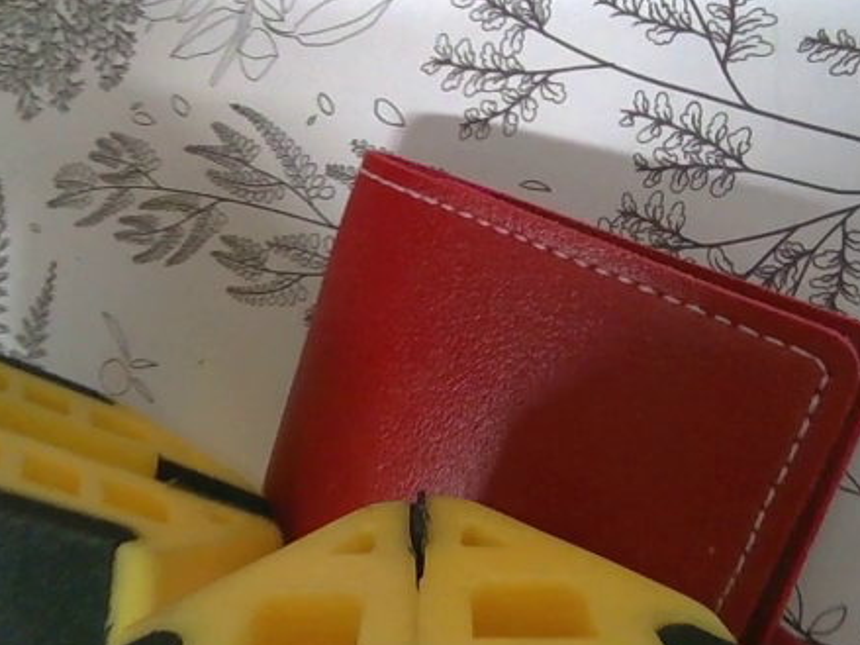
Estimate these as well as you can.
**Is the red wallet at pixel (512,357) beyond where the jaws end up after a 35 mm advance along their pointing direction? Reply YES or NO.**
NO

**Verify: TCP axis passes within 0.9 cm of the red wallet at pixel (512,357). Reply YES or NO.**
NO

